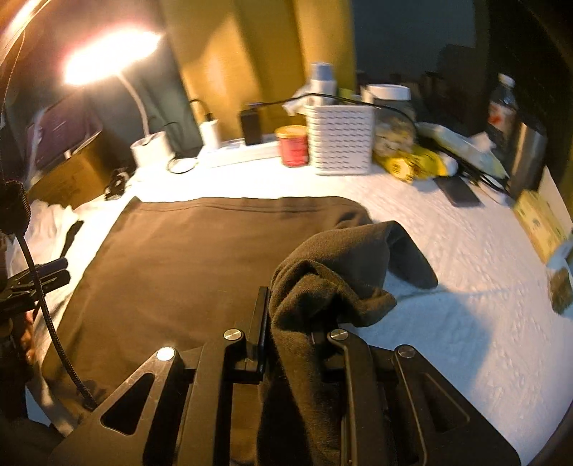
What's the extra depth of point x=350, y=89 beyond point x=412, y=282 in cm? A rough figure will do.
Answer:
12 centimeters behind.
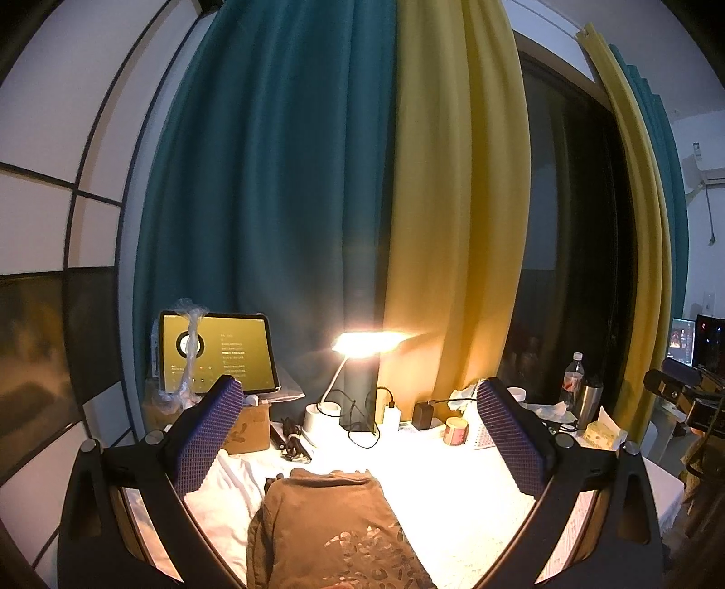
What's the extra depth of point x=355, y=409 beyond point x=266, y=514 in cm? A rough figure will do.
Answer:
38 centimeters behind.
